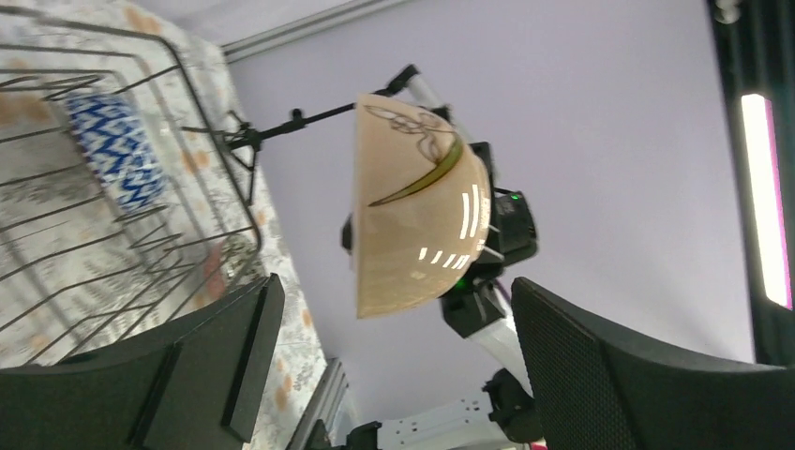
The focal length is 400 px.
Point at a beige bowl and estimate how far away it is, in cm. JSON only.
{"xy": [421, 191], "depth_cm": 16.3}
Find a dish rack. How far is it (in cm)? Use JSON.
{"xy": [103, 276], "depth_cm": 39.8}
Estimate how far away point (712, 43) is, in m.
0.775
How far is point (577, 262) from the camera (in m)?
0.886
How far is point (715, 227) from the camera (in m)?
0.845
